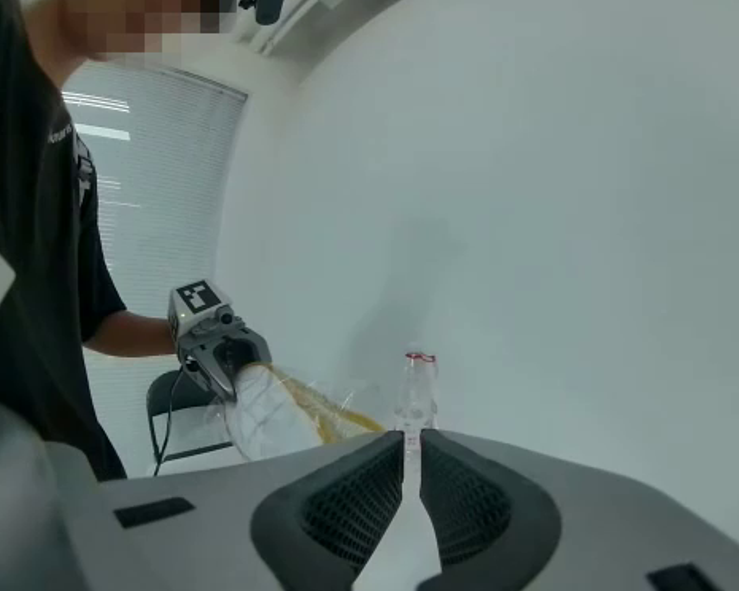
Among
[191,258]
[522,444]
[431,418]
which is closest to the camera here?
[522,444]

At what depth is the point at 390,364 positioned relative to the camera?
0.617 metres

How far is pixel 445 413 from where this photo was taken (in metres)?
0.494

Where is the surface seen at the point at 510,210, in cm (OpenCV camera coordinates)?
(27.4, -17.5, 41.3)

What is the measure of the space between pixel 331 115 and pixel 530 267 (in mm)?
983

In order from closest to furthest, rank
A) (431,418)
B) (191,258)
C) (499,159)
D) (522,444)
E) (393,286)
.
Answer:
(522,444) < (499,159) < (431,418) < (393,286) < (191,258)

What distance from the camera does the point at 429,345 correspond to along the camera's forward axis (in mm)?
533

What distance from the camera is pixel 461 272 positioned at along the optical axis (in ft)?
1.597

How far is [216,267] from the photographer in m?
1.214

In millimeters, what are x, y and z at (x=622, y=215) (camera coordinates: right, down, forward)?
(414, -147, 262)

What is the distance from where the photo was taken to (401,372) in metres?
0.589

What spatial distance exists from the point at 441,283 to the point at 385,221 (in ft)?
0.831

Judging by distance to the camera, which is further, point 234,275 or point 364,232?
point 234,275

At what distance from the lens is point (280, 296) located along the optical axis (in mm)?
997

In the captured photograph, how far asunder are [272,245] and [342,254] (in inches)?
18.64

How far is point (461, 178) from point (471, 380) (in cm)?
45.4

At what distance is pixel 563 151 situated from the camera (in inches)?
13.12

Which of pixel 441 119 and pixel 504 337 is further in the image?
pixel 441 119

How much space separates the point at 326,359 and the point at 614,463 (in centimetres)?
80.8

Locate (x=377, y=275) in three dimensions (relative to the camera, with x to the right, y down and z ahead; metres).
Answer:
(0.021, -0.055, 0.663)

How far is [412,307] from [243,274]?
37.94 inches

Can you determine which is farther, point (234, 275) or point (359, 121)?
point (234, 275)

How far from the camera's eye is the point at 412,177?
600 mm
